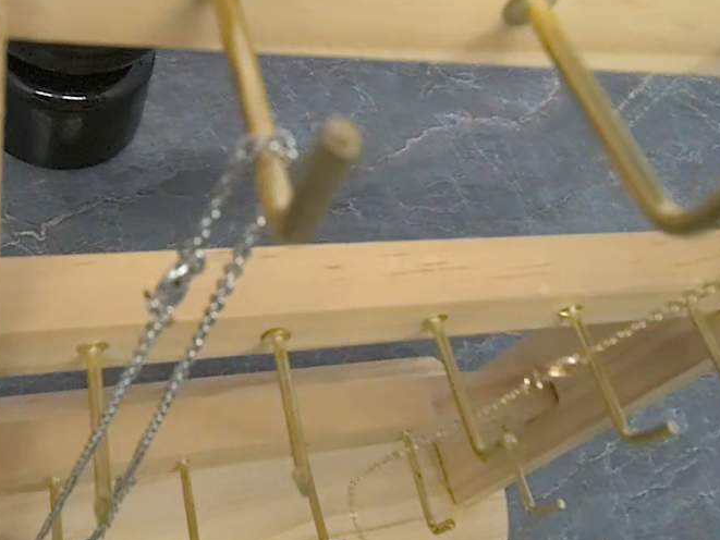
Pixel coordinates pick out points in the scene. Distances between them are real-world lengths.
**Question:** Quick check: how far is the spot at (627,387) from the spot at (466,539)?
**Answer:** Roughly 13.0 cm

**Question:** Estimate depth: the spot at (367,1).
**Answer:** Roughly 8.3 cm

**Question:** What's the z-distance of the spot at (466,539) from the camera?
**Answer:** Roughly 35.0 cm

**Question:** Camera distance of the spot at (627,387)?
**Answer:** Roughly 25.2 cm

**Question:** Looking at this photo, is the spot at (718,316) farther from the camera than the spot at (416,272)? Write 1 for yes and 0 for no.
**Answer:** 1

**Question:** In this picture, how far from the camera is the spot at (340,32)?
**Answer:** Roughly 8.5 cm

